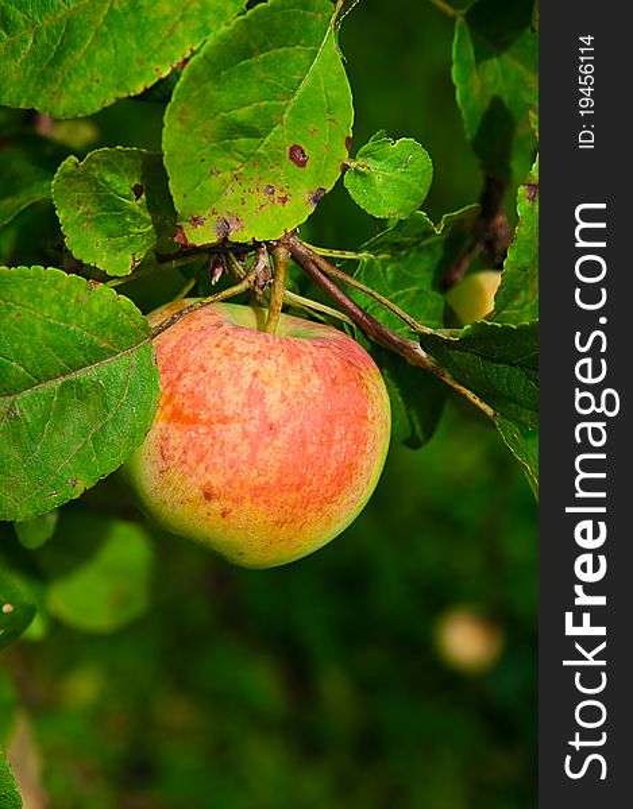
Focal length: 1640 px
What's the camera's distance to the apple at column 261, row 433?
It's about 45.7 centimeters away.

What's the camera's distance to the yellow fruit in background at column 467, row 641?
It's about 122.4 centimeters away.

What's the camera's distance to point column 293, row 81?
It's about 44.2 centimeters away.

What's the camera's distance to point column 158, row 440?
It's about 46.5 centimeters away.

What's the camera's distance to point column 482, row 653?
It's about 123.8 centimeters away.

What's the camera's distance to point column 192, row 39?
It's about 42.8 centimeters away.

